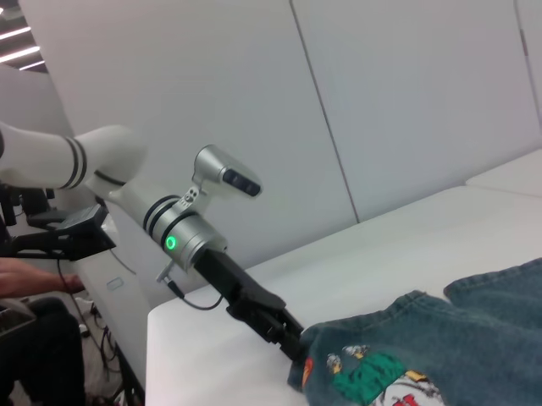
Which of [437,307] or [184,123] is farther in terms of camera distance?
[184,123]

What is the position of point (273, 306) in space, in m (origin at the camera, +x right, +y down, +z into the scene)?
(-0.003, 0.098, 0.487)

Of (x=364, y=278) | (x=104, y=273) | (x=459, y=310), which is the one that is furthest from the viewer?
(x=104, y=273)

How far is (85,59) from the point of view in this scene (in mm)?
778

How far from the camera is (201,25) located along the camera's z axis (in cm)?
80.1

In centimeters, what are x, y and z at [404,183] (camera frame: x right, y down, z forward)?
(23.1, -3.7, 93.0)

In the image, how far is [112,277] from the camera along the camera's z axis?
1.084 m

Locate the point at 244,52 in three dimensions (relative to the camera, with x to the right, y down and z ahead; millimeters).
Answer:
(-52, -243, 823)

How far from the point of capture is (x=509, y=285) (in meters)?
0.519

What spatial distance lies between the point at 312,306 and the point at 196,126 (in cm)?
36.4

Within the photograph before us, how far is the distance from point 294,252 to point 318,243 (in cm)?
4.4

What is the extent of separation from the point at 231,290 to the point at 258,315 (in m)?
0.035

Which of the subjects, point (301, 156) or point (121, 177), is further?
point (301, 156)

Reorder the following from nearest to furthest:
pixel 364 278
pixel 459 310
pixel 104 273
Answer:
pixel 459 310 → pixel 364 278 → pixel 104 273

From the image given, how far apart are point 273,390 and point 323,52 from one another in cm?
56.5

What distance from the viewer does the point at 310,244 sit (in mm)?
895

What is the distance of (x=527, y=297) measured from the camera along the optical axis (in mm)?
484

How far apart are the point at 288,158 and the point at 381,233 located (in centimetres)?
20.2

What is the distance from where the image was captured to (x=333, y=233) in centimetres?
92.1

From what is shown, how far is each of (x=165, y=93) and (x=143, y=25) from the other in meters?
0.103

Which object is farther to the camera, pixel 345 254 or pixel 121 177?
pixel 345 254

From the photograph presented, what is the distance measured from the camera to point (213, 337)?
25.87 inches

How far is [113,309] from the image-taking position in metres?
1.100
